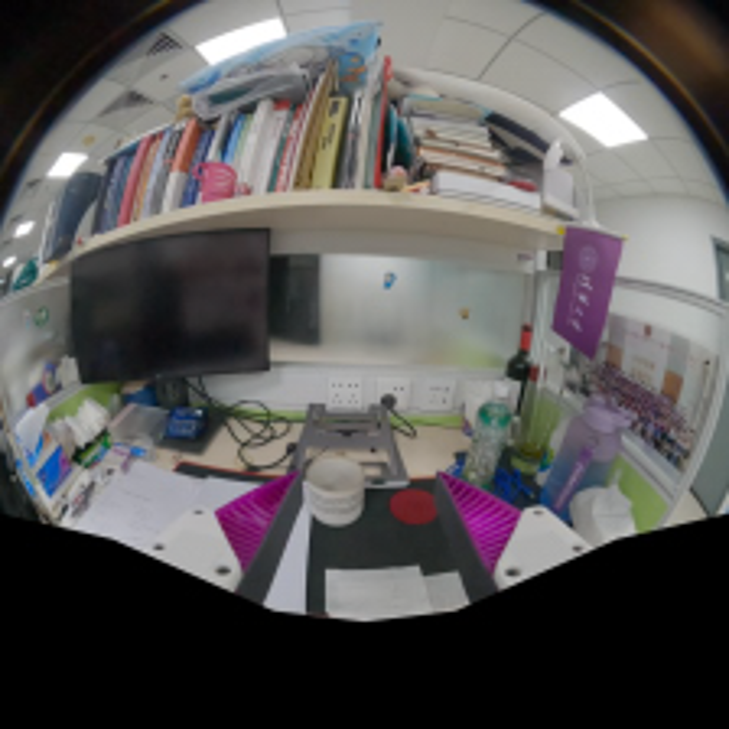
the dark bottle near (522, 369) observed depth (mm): 606
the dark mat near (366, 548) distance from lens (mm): 354
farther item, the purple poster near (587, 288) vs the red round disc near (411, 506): red round disc
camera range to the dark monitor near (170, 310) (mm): 502
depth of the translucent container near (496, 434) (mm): 403
